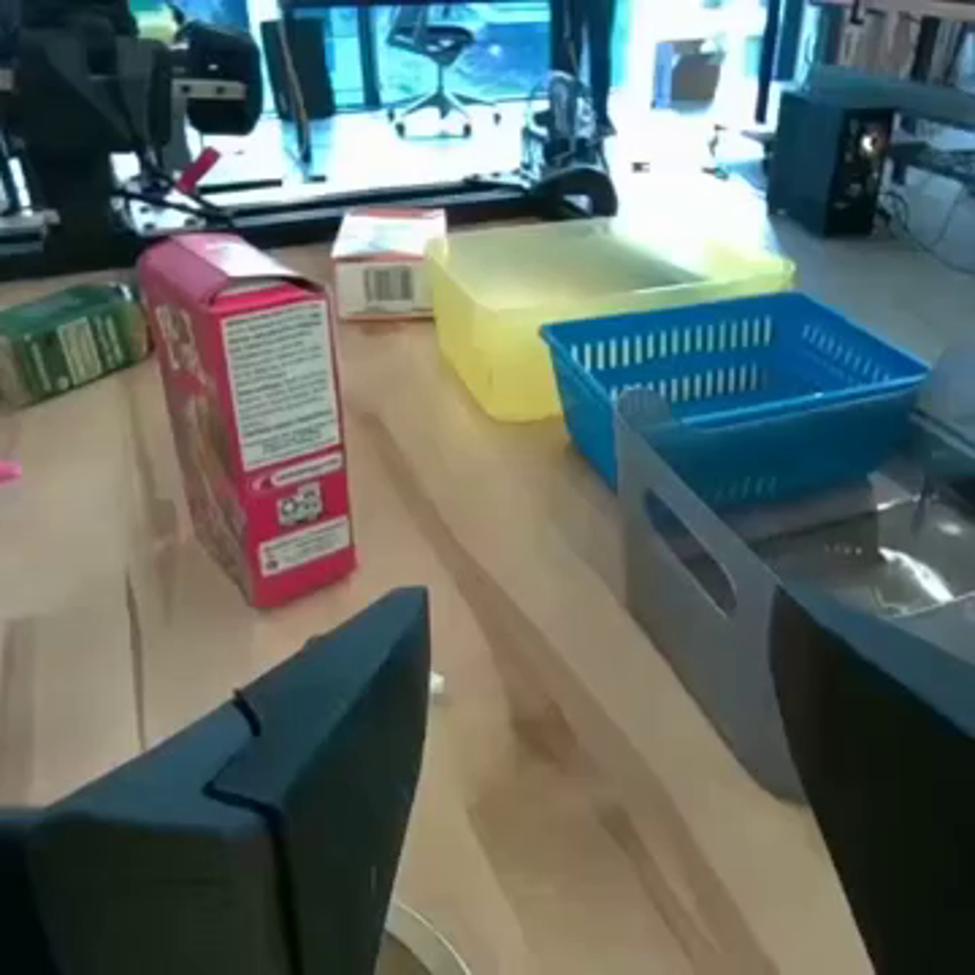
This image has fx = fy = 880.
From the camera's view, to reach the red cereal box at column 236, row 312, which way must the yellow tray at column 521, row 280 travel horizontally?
Left
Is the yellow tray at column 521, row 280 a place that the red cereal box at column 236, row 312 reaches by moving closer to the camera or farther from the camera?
Farther
